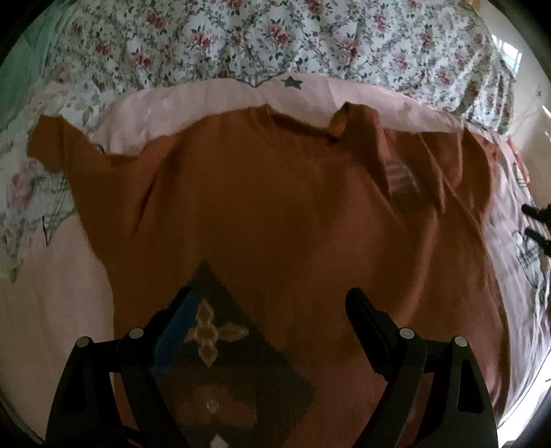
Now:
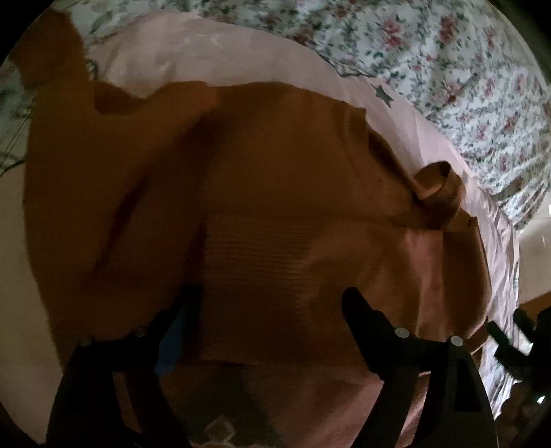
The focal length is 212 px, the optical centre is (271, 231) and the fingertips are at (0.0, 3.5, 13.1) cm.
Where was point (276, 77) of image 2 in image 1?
[207, 112]
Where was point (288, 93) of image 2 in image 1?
[210, 122]
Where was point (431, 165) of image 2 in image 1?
[337, 110]
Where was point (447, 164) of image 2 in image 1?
[348, 102]
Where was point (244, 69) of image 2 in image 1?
[189, 115]
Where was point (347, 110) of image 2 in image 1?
[253, 111]
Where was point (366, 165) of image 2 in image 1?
[277, 137]
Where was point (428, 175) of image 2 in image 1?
[337, 118]
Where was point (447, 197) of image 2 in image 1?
[357, 124]
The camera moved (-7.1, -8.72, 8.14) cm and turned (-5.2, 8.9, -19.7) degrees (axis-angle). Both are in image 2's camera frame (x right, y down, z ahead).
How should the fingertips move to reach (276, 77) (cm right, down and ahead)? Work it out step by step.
Same point in image 1: (207, 112)
Lens distortion: too large to triangulate
Depth by eye ≈ 17.2 cm
Right of the camera ≈ 0.5 cm
Down from the camera ≈ -15.4 cm
From the fingertips = (right, down, depth) − fingertips = (0.5, -15.4, 17.2) − (0.0, 3.5, 13.1) = (0.5, -18.9, 4.1) cm
If I closed now, would that point be between the fingertips? no
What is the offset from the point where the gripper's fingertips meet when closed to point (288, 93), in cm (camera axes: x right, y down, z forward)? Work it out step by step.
Same point in image 1: (210, 122)
Lens distortion: too large to triangulate
Depth by eye ≈ 14.5 cm
Right of the camera ≈ 1.4 cm
Down from the camera ≈ -11.1 cm
From the fingertips = (right, down, depth) − fingertips = (1.4, -11.1, 14.5) − (0.0, 3.5, 13.1) = (1.4, -14.6, 1.4) cm
If I closed now, would that point be between the fingertips? no
